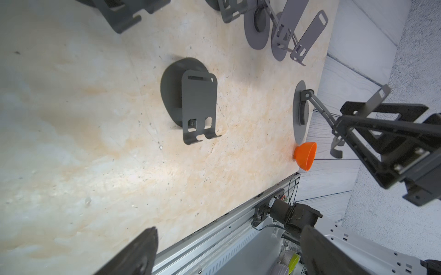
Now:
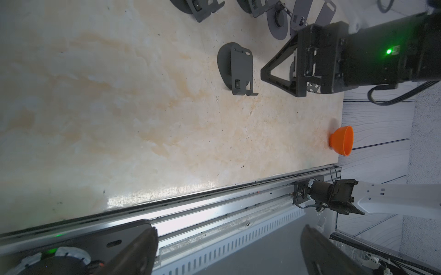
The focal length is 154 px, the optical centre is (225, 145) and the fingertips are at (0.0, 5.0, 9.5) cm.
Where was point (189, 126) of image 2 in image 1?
[108, 197]
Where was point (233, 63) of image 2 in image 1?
[186, 96]
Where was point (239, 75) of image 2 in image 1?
[195, 113]
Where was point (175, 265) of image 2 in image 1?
out of view
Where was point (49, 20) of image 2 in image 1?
out of view
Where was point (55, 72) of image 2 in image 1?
out of view
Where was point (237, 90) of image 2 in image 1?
[191, 134]
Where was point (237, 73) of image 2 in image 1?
[191, 110]
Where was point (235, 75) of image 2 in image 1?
[188, 114]
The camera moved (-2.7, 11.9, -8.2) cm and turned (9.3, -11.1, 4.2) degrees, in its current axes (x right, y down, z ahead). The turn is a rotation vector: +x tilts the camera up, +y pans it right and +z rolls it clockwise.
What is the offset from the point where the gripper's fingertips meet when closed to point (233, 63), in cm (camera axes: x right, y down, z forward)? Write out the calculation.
Match in image 1: (186, 96)
Lens distortion: small
With the camera's turn undone = (186, 96) rotated by (-9.3, 11.1, -4.2) degrees = (215, 125)
Shift in y = 125 - 63 = 62 px
Pixels from centre = 125 - 145 = -20 px
Depth = (focal length * move down - pixels from centre * move ahead) / shift = (154 * 11.9 - (-20) * (-8.2)) / 62 = (1832.6 - 164) / 62 = 1668.6 / 62 = 26.9 cm
Right of the camera ~ 1.5 cm
Down from the camera ~ -13.5 cm
Offset = (right, down, depth) - fingertips = (1.5, -13.5, 26.9) - (0.0, 5.0, 9.5) = (1.5, -18.5, 17.4) cm
Between the fingers? no
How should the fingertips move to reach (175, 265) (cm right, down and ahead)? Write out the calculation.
Match in image 1: out of view, so can't triangulate
Depth ~ 26.0 cm
Right of the camera ~ -8.5 cm
Down from the camera ~ 19.0 cm
Offset = (right, down, depth) - fingertips = (-8.5, 19.0, 26.0) - (0.0, 5.0, 9.5) = (-8.5, 14.0, 16.5) cm
Between the fingers? no
